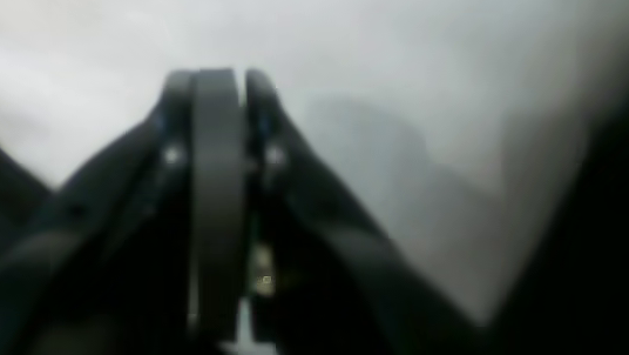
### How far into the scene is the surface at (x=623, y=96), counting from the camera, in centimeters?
~21.9 cm.

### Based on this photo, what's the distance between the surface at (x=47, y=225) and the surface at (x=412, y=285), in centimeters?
~4.4 cm.

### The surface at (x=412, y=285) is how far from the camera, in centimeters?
~7.2 cm.

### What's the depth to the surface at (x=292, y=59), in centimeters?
~19.6 cm.

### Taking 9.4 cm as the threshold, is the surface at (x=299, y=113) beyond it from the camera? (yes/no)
Yes.

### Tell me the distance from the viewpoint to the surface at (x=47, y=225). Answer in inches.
~3.0 in.

